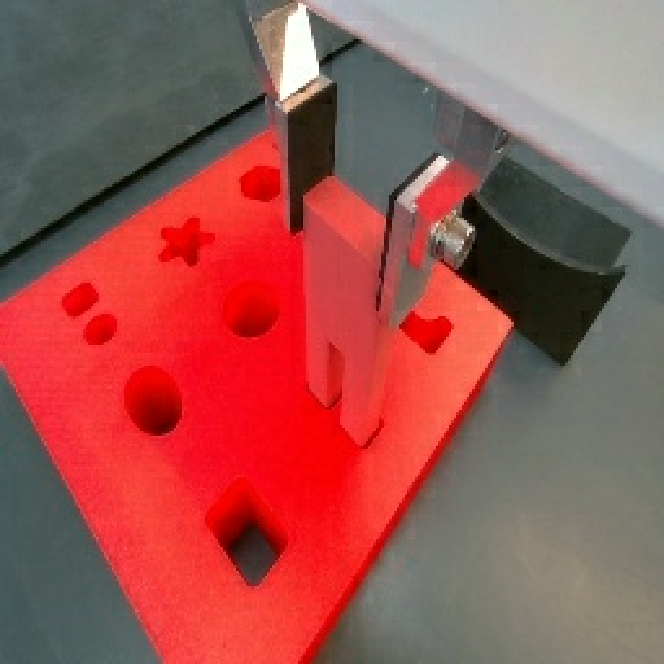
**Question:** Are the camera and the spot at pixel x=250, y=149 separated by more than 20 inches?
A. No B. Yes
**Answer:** A

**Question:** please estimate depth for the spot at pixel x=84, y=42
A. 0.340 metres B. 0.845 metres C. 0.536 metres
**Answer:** A

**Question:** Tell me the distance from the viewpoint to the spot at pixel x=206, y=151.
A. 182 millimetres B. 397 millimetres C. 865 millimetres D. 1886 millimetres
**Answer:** B

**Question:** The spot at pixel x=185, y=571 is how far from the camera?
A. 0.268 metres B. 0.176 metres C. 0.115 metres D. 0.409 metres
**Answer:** B

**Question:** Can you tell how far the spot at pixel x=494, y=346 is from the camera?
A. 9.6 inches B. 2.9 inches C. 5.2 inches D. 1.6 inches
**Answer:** A

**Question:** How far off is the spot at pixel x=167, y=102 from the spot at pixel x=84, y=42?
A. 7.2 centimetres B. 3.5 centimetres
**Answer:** A

